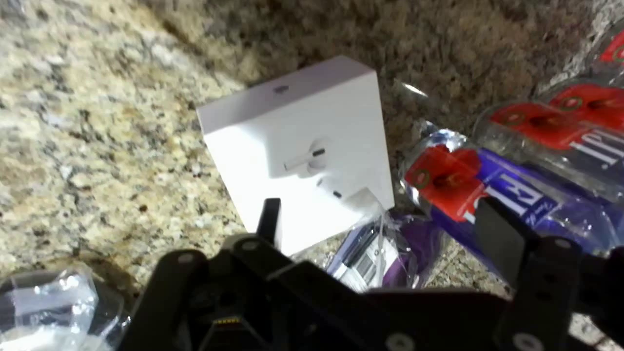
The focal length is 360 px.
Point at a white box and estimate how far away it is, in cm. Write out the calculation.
Position in the image: (293, 130)
Endpoints: (226, 187), (383, 130)
Size in the image = √((383 - 226)² + (187 - 130)²) = 167 px
Physical size ≈ 10.0 cm
Depth = focal length · physical size / size in the image = 360 · 10.0 / 167 = 21.6 cm
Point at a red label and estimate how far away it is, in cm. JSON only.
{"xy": [594, 100], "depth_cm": 27.3}
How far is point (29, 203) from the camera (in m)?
0.21
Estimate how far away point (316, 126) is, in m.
0.20
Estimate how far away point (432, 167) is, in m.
0.27
